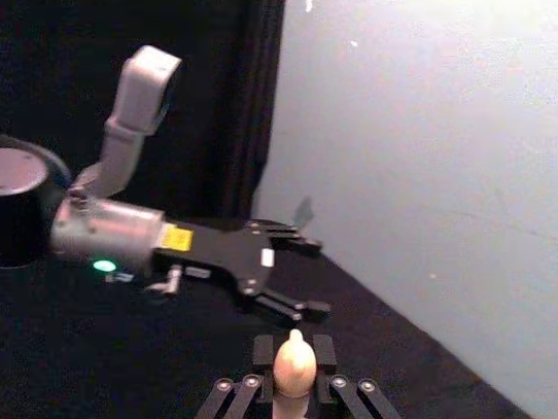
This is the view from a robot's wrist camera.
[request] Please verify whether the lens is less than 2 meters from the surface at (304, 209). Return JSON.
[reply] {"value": true}
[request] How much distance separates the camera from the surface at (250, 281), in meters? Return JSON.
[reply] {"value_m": 0.323}
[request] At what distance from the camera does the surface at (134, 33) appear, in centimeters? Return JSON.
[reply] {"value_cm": 83.2}
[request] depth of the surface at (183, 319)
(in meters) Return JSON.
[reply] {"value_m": 0.471}
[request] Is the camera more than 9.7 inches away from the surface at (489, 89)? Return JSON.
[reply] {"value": true}
